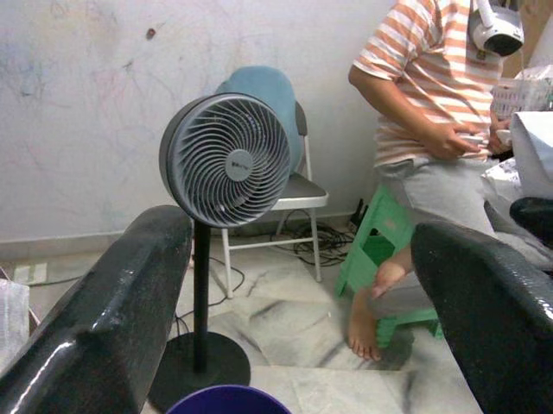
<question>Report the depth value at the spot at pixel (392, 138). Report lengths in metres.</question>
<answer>1.04</answer>
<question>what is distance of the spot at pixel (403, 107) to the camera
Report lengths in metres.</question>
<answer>0.95</answer>
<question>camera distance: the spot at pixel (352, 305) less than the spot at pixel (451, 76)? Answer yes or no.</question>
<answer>No.</answer>
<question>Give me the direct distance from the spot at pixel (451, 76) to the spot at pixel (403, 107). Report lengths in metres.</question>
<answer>0.16</answer>
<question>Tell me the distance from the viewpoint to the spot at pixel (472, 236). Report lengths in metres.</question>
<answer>0.08</answer>
